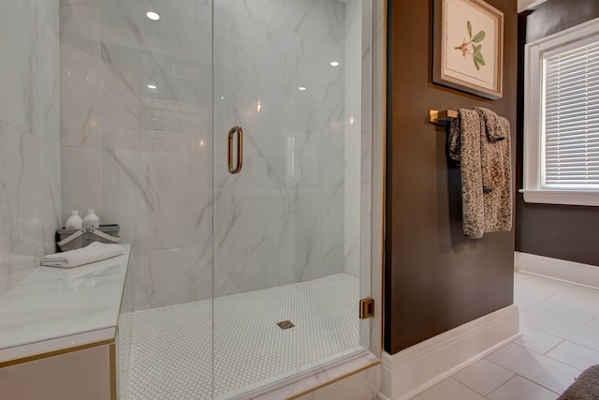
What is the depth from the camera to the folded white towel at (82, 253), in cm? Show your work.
Edges: (42, 265), (122, 245)
Physical span across the view ≈ 35.8 cm
Span in the image = √((122 − 42)² + (265 − 245)²) = 82 px
Focal length ≈ 290 px
Distance from the camera = focal length × physical span ÷ span in the image = 290 × 35.8 ÷ 82 = 126.6 cm
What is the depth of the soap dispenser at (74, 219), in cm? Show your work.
Edges: (74, 210), (74, 229)
Physical span across the view ≈ 10.5 cm
Span in the image = 229 − 210 = 19 px
Distance from the camera = focal length × physical span ÷ span in the image = 290 × 10.5 ÷ 19 = 160.3 cm
